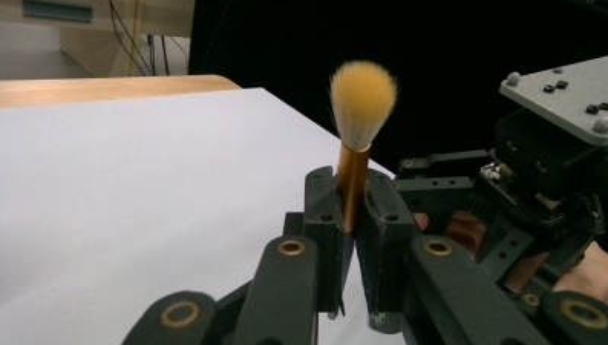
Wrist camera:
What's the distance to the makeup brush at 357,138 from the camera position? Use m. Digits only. 0.082
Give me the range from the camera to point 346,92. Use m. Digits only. 0.077
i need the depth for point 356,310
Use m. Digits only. 0.271
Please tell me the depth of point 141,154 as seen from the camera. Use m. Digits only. 0.341
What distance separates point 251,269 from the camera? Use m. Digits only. 0.270
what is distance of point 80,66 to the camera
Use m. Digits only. 1.742
